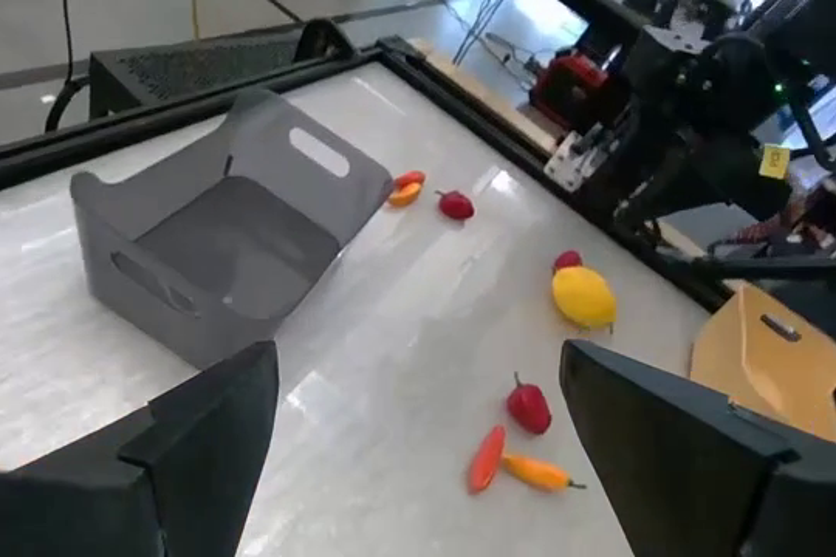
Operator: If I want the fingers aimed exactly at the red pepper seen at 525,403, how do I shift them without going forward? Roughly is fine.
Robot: 11 cm to the right / 16 cm down.
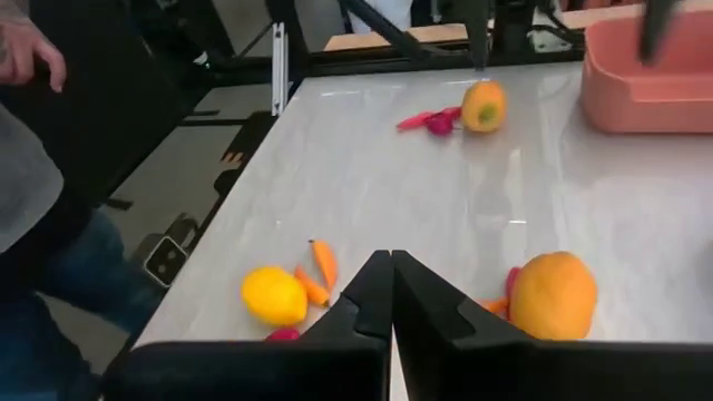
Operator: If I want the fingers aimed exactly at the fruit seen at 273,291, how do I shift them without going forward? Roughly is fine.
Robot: 8 cm to the left / 12 cm down.
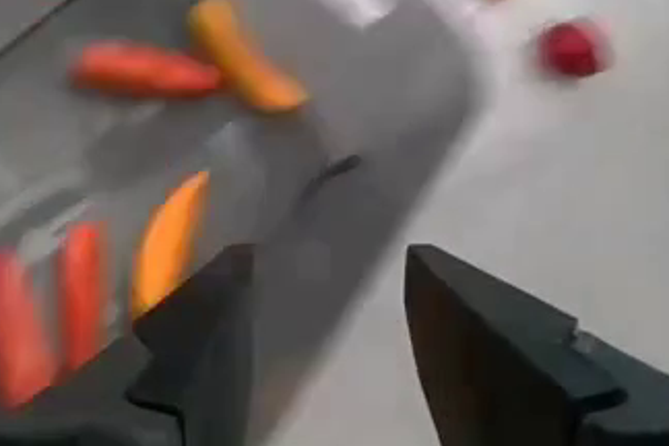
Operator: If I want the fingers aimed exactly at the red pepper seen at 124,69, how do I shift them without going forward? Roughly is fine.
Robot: 6 cm to the left / 1 cm up.
